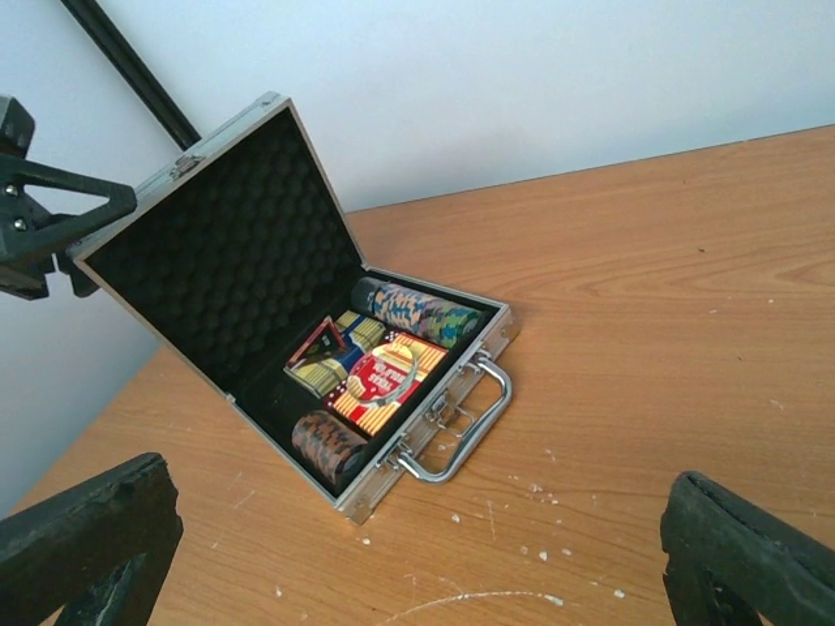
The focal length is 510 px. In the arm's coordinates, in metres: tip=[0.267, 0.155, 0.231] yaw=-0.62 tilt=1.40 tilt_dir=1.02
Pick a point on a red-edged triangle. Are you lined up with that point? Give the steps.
Red-edged triangle: pixel (316, 341)
Going straight down, the gripper lands: below the image
Error right in the image ~ -0.203 m
Error up in the image ~ 0.323 m
Image right, in the arm's axes = (cos(yaw), sin(yaw)) = (cos(-0.62), sin(-0.62)) = (0.814, -0.581)
Image up, in the arm's axes = (-sin(yaw), cos(yaw)) = (0.581, 0.814)
Move = error right * image right + error up * image up = -0.203 * (0.814, -0.581) + 0.323 * (0.581, 0.814) = (0.022, 0.381) m
Goal = tip + move = (0.267, 0.155) + (0.022, 0.381) = (0.289, 0.536) m
Distance to move = sqrt(0.022**2 + 0.381**2) = 0.382 m
Lined up (within 0.02 m)? 0.382 >= 0.02, so no
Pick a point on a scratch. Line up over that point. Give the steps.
Scratch: pixel (505, 594)
Going straight down, the gripper lands: below the image
Error right in the image ~ -0.053 m
Error up in the image ~ 0.073 m
Image right, in the arm's axes = (cos(yaw), sin(yaw)) = (cos(-0.62), sin(-0.62)) = (0.814, -0.581)
Image up, in the arm's axes = (-sin(yaw), cos(yaw)) = (0.581, 0.814)
Move = error right * image right + error up * image up = -0.053 * (0.814, -0.581) + 0.073 * (0.581, 0.814) = (-0.001, 0.090) m
Goal = tip + move = (0.267, 0.155) + (-0.001, 0.090) = (0.266, 0.245) m
Distance to move = sqrt((-0.001)**2 + 0.090**2) = 0.090 m
Lined up already (within 0.02 m)? 0.090 >= 0.02, so no
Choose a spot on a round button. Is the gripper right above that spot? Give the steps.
Round button: pixel (399, 357)
Going straight down, the gripper lands: below the image
Error right in the image ~ -0.109 m
Error up in the image ~ 0.260 m
Image right, in the arm's axes = (cos(yaw), sin(yaw)) = (cos(-0.62), sin(-0.62)) = (0.814, -0.581)
Image up, in the arm's axes = (-sin(yaw), cos(yaw)) = (0.581, 0.814)
Move = error right * image right + error up * image up = -0.109 * (0.814, -0.581) + 0.260 * (0.581, 0.814) = (0.062, 0.275) m
Goal = tip + move = (0.267, 0.155) + (0.062, 0.275) = (0.329, 0.430) m
Distance to move = sqrt(0.062**2 + 0.275**2) = 0.282 m
Lined up (within 0.02 m)? 0.282 >= 0.02, so no
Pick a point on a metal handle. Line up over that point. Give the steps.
Metal handle: pixel (485, 425)
Going straight down, the gripper lands: below the image
Error right in the image ~ -0.049 m
Error up in the image ~ 0.186 m
Image right, in the arm's axes = (cos(yaw), sin(yaw)) = (cos(-0.62), sin(-0.62)) = (0.814, -0.581)
Image up, in the arm's axes = (-sin(yaw), cos(yaw)) = (0.581, 0.814)
Move = error right * image right + error up * image up = -0.049 * (0.814, -0.581) + 0.186 * (0.581, 0.814) = (0.068, 0.180) m
Goal = tip + move = (0.267, 0.155) + (0.068, 0.180) = (0.335, 0.335) m
Distance to move = sqrt(0.068**2 + 0.180**2) = 0.192 m
Lined up already (within 0.02 m)? 0.192 >= 0.02, so no
